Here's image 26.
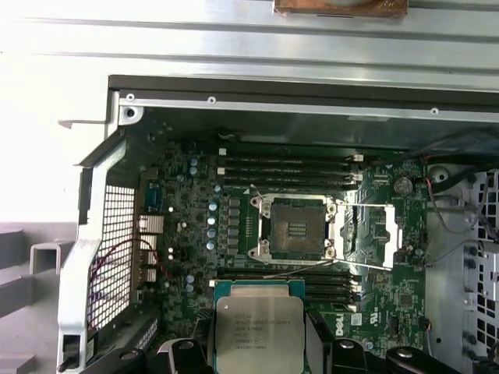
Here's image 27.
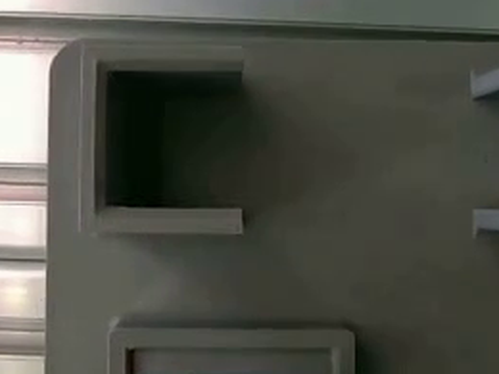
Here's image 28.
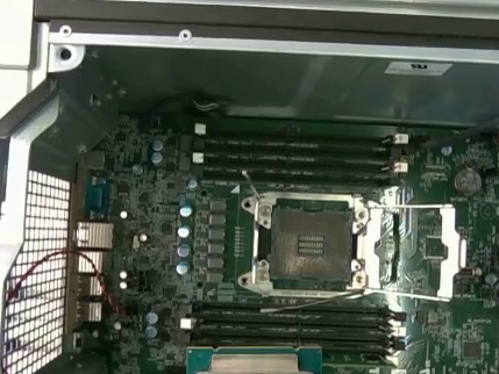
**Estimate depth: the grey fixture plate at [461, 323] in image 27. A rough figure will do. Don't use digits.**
Eight inches

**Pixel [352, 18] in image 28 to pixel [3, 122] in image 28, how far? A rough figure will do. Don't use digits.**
Six inches

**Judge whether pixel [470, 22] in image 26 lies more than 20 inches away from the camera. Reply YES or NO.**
NO

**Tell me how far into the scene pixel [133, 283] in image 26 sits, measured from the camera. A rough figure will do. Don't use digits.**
Twelve inches

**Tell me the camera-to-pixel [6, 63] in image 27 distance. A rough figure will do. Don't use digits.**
Eight inches

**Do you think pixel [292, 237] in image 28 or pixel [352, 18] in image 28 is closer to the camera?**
Pixel [352, 18] in image 28

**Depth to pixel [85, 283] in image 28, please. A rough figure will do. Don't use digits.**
Twelve inches

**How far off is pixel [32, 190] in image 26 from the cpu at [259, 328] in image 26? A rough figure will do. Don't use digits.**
Thirteen inches

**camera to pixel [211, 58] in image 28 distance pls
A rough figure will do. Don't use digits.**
Eight inches

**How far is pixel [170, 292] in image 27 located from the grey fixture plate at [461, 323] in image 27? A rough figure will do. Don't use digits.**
Three inches

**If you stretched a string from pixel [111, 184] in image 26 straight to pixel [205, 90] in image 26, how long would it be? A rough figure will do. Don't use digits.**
Five inches

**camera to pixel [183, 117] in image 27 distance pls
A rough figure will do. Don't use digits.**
Eight inches

